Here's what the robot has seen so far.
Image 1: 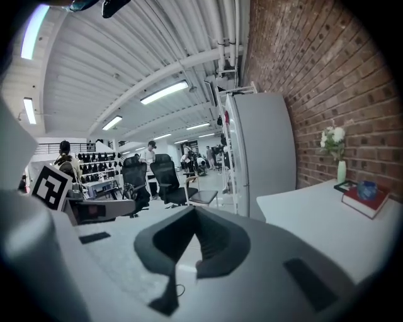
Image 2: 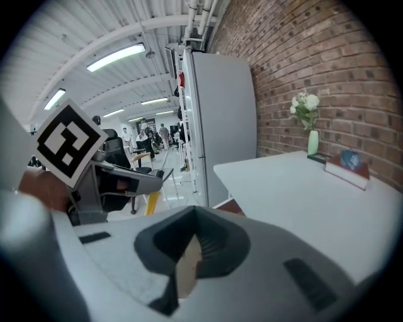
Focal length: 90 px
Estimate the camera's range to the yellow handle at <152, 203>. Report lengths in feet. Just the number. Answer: 0.6
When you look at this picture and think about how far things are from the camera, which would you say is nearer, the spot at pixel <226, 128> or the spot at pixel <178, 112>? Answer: spot at pixel <226, 128>
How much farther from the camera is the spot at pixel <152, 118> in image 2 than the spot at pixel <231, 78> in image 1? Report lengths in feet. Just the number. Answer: 5.9
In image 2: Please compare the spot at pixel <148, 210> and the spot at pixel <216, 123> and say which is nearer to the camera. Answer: spot at pixel <148, 210>
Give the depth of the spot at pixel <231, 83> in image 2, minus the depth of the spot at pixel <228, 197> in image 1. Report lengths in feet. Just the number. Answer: -4.3
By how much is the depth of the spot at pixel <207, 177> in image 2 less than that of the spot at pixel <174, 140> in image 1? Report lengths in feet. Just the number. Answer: 10.6
